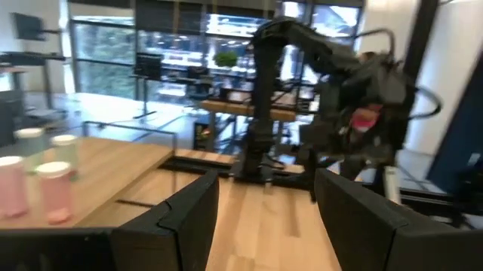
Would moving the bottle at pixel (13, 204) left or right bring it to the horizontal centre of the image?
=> Right.
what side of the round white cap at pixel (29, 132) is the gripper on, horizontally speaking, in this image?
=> Right.
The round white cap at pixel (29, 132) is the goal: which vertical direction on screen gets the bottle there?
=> Up.
